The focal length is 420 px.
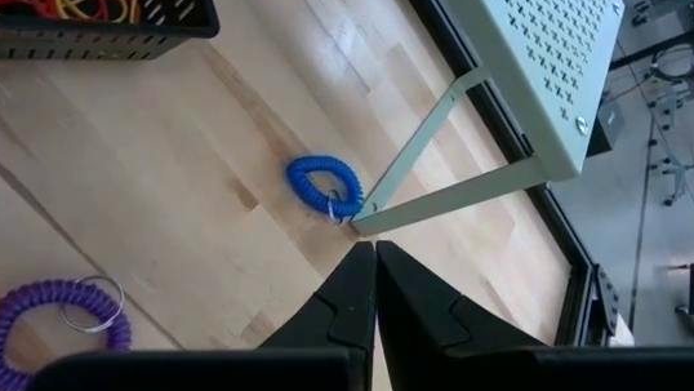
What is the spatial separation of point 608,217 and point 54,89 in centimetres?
354.5

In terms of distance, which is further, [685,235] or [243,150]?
[685,235]

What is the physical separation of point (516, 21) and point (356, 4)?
20.7 cm

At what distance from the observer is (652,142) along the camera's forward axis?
13.987 feet

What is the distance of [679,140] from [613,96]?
183.2 cm

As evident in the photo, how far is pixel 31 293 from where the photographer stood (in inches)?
6.56

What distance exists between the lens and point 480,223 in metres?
0.40

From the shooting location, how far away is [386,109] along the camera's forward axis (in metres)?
0.35

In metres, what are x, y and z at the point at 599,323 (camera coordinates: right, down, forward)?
(0.294, 0.149, 0.487)

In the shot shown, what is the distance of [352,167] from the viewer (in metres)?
0.31

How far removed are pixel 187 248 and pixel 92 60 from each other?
0.11 metres

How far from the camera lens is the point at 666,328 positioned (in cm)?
329.2

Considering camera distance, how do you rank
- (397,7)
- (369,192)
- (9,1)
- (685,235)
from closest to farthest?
1. (9,1)
2. (369,192)
3. (397,7)
4. (685,235)

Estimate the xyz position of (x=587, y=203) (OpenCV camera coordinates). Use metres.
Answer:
(1.665, 0.053, 2.895)

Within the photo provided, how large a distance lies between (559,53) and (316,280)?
7.29 inches

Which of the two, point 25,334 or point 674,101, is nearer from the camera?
point 25,334

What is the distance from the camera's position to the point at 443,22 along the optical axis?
0.41 m

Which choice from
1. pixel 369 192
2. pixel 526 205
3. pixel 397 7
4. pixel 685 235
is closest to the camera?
pixel 369 192

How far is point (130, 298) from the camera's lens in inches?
7.69

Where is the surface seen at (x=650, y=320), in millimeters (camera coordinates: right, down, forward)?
(2283, 940, 3138)

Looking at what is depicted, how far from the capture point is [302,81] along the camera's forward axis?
0.972 ft

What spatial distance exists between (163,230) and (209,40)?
4.74 inches

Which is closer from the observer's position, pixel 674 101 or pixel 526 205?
pixel 526 205
